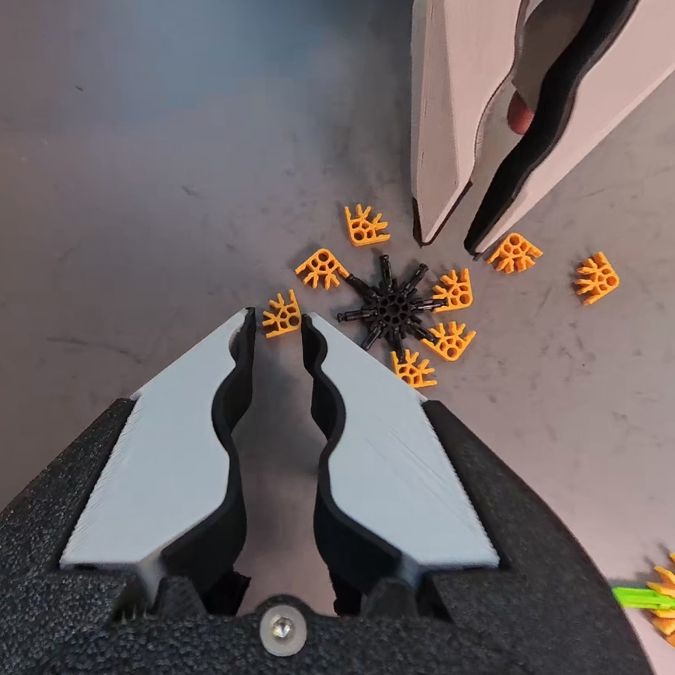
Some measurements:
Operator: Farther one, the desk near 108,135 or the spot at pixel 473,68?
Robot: the desk near 108,135
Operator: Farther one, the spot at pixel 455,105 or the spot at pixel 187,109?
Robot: the spot at pixel 187,109
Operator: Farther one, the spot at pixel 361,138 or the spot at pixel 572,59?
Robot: the spot at pixel 361,138
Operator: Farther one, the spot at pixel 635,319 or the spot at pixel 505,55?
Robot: the spot at pixel 635,319
